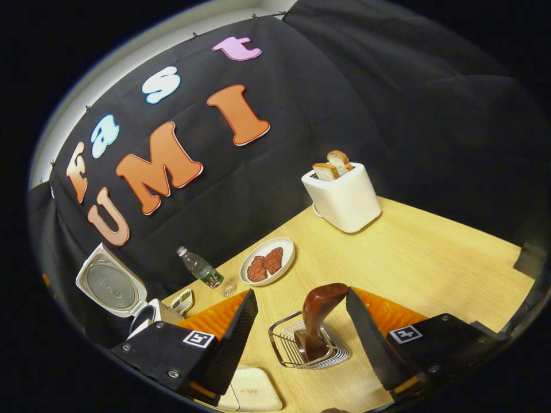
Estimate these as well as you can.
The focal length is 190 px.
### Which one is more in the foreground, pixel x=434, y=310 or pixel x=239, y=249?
Pixel x=434, y=310

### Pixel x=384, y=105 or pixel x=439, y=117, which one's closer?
Pixel x=439, y=117

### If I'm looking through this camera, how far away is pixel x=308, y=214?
68.8 cm

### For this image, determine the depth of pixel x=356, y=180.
37.1 cm

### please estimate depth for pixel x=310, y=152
73.5 cm

